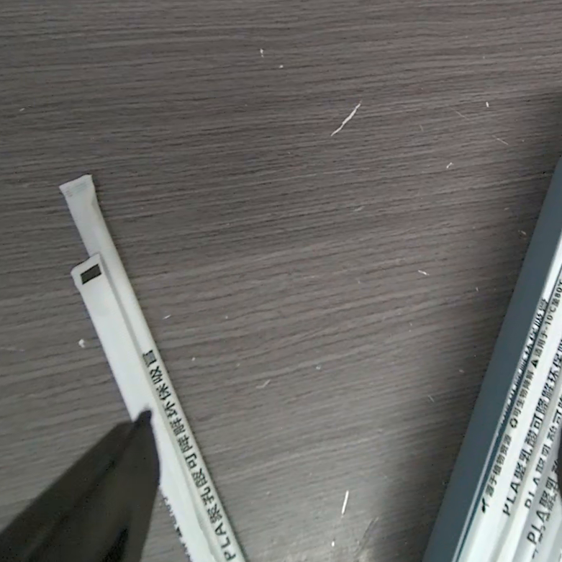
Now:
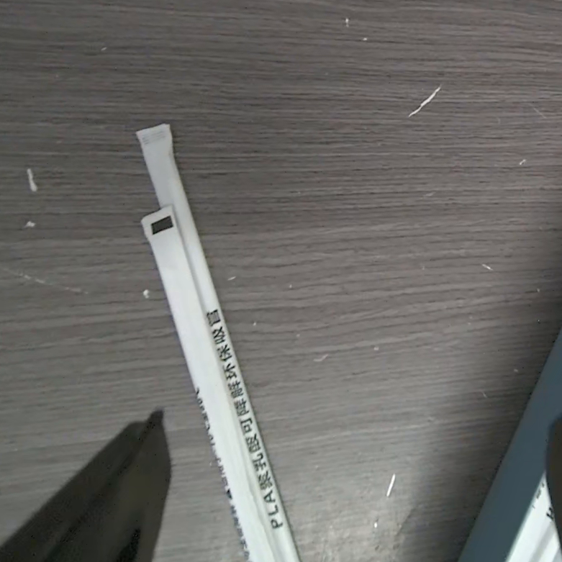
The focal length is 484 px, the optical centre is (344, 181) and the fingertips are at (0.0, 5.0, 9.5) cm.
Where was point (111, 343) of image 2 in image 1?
[51, 397]
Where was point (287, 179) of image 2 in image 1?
[215, 212]
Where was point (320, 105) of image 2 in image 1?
[242, 136]
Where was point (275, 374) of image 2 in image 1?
[218, 406]
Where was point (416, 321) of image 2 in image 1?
[356, 335]
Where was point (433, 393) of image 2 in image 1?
[380, 404]
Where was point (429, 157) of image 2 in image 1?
[355, 172]
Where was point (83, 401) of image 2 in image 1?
[25, 458]
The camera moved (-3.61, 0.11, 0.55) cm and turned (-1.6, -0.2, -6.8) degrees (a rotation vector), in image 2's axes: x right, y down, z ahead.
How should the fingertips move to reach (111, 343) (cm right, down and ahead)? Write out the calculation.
Same point in image 1: (51, 397)
Lens distortion: small
With the camera's turn undone = (51, 397) rotated by (1.6, 0.2, 6.8) degrees = (34, 345)
Parallax in x = 34 − 111 = -77 px
Pixels from centre = 34 − 344 = -310 px
Depth = (focal length × move right − pixels from centre × move ahead) / parallax = (484 × (-3.61) − (-310) × 0.55) / (-77) = (-1747.24 − (-170.5)) / (-77) = -1576.74 / (-77) = 20.5 cm
Right of the camera ≈ -9.9 cm
Down from the camera ≈ 6.5 cm
From the fingertips = (right, down, depth) − fingertips = (-9.9, 6.5, 20.5) − (0.0, 5.0, 9.5) = (-9.9, 1.5, 11.0) cm
Between the fingers? no
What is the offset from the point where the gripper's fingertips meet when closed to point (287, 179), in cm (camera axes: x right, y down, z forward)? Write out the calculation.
Same point in image 1: (215, 212)
Lens distortion: small
With the camera's turn undone = (215, 212) rotated by (1.6, 0.2, 6.8) degrees = (215, 183)
Parallax in x = 215 − 287 = -72 px
Pixels from centre = 215 − 344 = -129 px
Depth = (focal length × move right − pixels from centre × move ahead) / parallax = (484 × (-3.61) − (-129) × 0.55) / (-72) = (-1747.24 − (-70.95)) / (-72) = -1676.29 / (-72) = 23.3 cm
Right of the camera = (x − centre x) × depth / focal length = (287 − 344) × 23.3 / 484 = -2.7 cm
Down from the camera = (y − centre y) × depth / focal length = (179 − 181) × 23.3 / 484 = -0.1 cm
From the fingertips = (right, down, depth) − fingertips = (-2.7, -0.1, 23.3) − (0.0, 5.0, 9.5) = (-2.7, -5.1, 13.8) cm
Between the fingers? no
